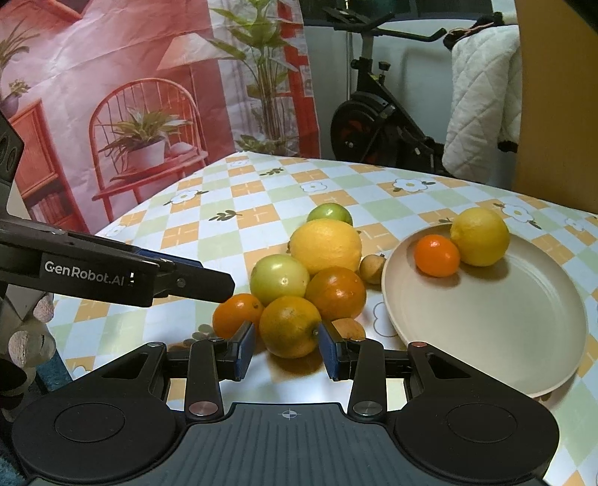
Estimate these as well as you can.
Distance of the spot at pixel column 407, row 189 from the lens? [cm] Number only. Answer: 39.0
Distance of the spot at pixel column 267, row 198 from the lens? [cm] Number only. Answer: 42.2
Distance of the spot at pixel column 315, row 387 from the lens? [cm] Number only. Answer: 17.5
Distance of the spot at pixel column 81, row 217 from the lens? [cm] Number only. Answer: 81.5
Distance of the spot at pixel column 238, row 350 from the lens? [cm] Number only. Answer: 10.0
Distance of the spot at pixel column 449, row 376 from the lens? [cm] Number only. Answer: 7.0
